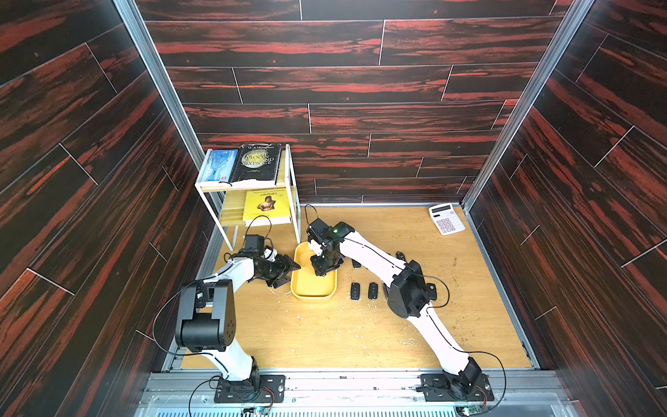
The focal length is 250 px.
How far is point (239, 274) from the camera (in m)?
0.610
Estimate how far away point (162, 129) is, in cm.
83.6
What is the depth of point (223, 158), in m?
0.899
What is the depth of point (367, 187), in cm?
118.3
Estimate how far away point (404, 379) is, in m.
0.783
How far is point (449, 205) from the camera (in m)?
1.181
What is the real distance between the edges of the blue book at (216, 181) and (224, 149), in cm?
15.4
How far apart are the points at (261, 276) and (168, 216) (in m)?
0.388
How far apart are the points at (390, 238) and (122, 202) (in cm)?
93.0
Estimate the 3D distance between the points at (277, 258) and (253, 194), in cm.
30.5
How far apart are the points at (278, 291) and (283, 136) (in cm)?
58.7
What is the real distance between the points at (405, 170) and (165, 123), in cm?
91.0
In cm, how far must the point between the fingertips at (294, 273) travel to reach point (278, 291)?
9.7
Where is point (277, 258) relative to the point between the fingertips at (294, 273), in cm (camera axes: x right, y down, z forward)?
-5.0, -6.3, -7.0
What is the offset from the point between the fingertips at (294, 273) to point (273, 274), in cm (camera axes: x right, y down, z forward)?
-5.3, -1.4, -10.9
